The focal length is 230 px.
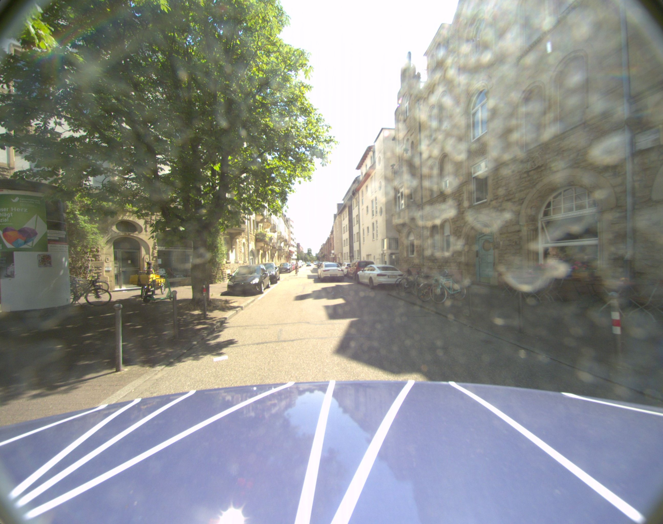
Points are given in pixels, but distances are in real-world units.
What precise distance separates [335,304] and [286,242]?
65.1 meters

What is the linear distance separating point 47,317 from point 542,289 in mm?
15874

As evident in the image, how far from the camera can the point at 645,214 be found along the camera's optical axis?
5691mm

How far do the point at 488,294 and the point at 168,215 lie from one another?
11.6 m

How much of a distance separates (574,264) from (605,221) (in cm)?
150

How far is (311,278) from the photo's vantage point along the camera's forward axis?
21.8 meters

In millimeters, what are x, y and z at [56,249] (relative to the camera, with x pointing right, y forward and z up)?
(-8779, 7409, 474)

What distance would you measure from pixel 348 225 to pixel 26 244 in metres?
41.0

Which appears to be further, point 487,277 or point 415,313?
point 487,277

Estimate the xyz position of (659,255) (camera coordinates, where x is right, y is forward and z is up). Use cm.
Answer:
(770, 549, 22)

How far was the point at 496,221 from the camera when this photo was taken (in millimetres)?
10129

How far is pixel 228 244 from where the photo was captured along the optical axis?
2052 centimetres

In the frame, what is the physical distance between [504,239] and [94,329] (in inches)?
554

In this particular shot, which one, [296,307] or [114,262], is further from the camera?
[114,262]

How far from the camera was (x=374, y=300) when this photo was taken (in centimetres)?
994

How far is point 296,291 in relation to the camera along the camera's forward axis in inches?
533

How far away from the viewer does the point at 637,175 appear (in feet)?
19.0

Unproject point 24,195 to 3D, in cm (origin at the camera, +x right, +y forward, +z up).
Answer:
(-904, 682, 202)

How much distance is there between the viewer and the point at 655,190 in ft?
18.0

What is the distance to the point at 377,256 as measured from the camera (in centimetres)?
2718

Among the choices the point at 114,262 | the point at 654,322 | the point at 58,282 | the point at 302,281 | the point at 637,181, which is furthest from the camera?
the point at 302,281

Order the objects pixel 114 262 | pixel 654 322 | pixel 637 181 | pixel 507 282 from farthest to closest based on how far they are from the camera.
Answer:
pixel 114 262, pixel 507 282, pixel 637 181, pixel 654 322
